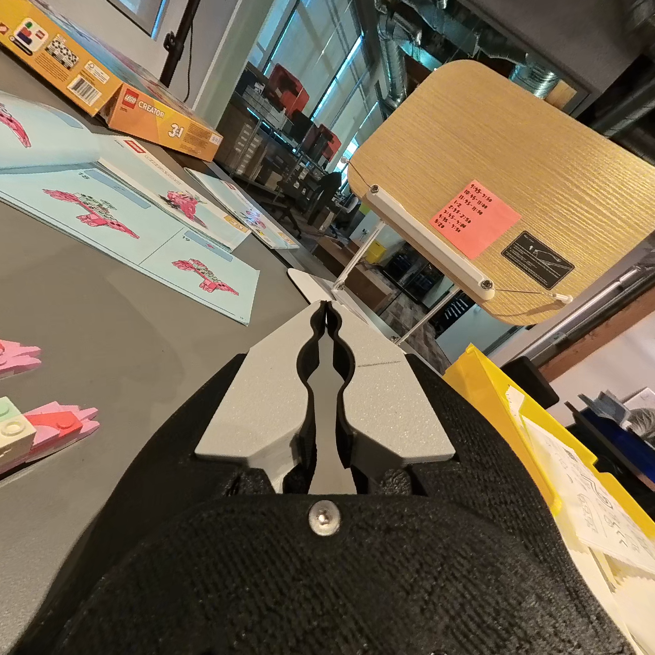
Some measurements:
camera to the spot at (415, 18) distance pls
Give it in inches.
Approximately 126.1 in
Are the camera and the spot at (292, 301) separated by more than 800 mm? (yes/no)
No
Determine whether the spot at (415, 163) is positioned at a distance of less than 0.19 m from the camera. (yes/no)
No
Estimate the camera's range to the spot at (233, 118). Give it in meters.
Approximately 3.194 m
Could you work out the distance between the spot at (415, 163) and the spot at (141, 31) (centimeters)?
Approximately 355.3 cm
